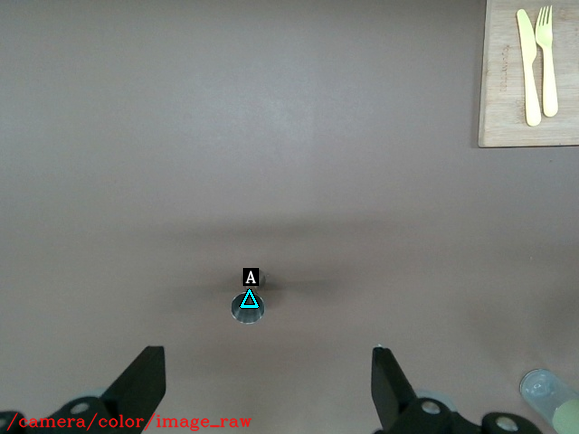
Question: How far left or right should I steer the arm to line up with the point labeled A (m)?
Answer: left 0.052 m

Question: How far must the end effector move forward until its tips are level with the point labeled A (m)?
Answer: around 0.323 m

